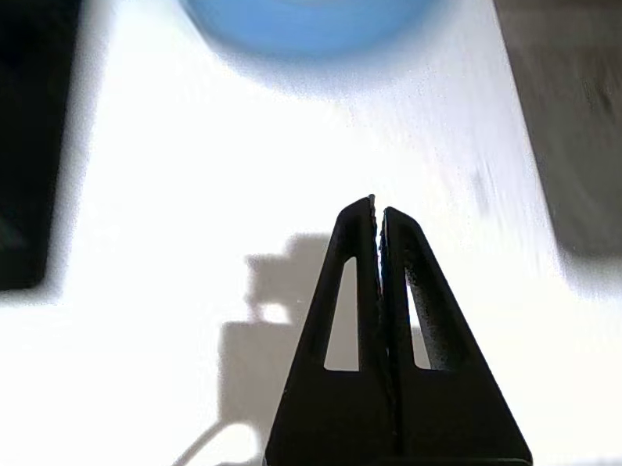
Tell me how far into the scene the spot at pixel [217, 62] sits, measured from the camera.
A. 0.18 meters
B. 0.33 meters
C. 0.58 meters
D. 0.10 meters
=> B
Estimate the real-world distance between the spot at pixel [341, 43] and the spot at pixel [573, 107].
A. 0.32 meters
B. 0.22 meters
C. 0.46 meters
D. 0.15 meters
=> D
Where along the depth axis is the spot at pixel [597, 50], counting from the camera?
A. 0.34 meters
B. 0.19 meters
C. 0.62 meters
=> A
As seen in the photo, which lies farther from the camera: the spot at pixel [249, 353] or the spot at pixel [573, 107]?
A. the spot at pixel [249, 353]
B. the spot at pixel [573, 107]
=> B
